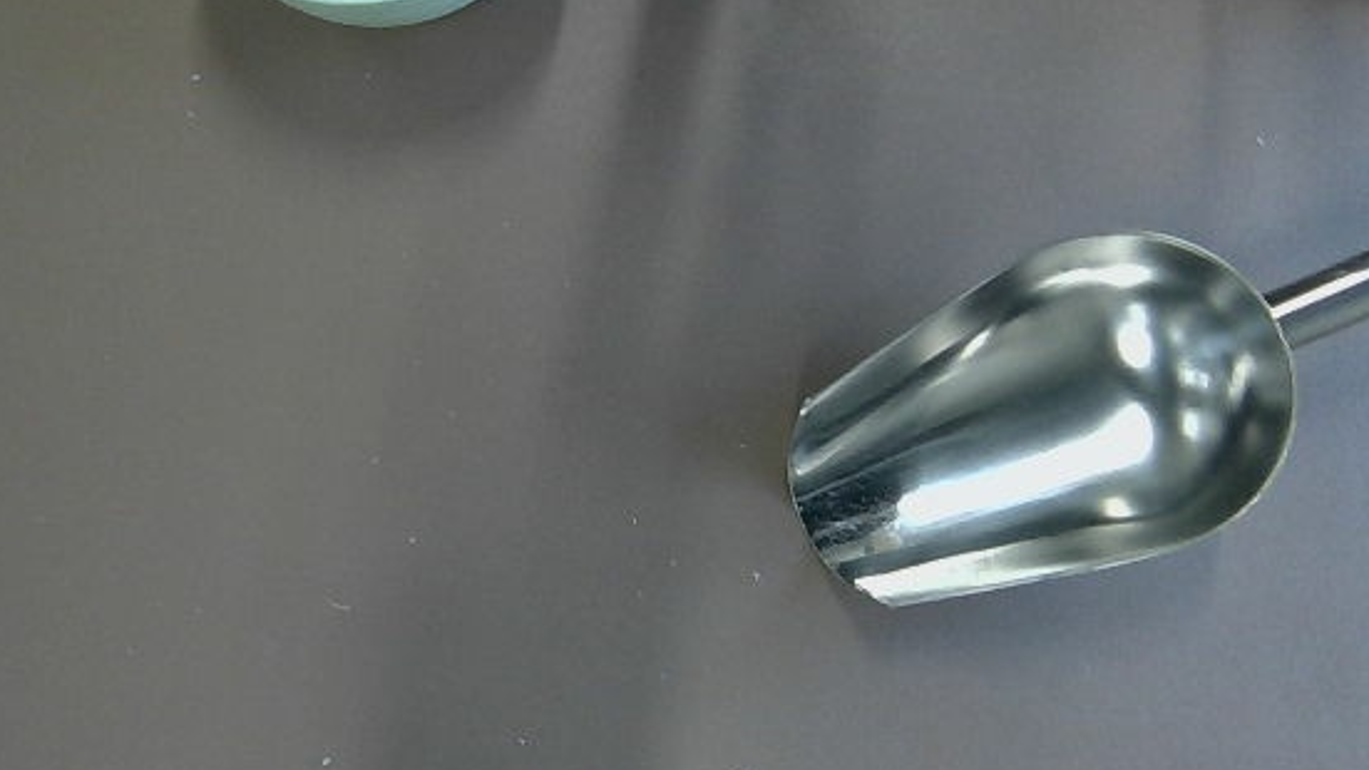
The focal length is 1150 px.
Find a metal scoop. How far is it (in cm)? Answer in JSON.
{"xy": [1042, 425], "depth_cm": 35.2}
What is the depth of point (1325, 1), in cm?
39.7
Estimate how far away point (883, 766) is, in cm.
36.3
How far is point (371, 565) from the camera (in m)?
0.386
